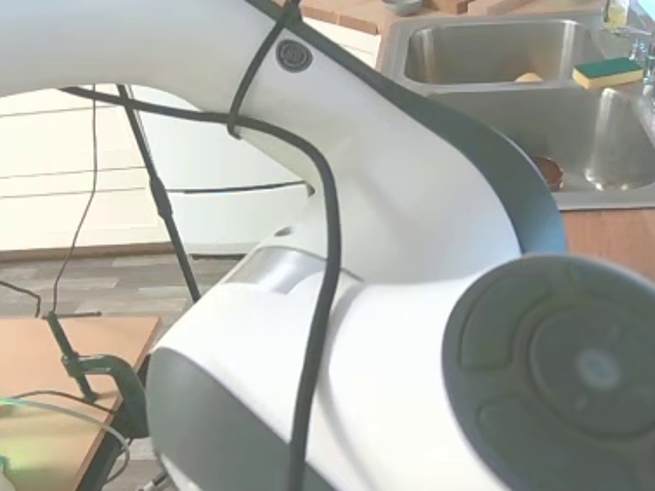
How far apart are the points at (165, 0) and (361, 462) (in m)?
0.190
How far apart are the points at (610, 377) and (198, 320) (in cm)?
12.1
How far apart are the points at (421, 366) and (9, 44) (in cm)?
19.9
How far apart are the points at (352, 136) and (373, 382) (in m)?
0.130
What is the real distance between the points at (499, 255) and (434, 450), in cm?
10.6
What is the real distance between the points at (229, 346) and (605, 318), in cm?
10.3
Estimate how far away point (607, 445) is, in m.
0.134
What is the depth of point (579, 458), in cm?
13.2
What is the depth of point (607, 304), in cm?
15.8
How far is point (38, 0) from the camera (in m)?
0.241
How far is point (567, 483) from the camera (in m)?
0.129
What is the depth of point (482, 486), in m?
0.136
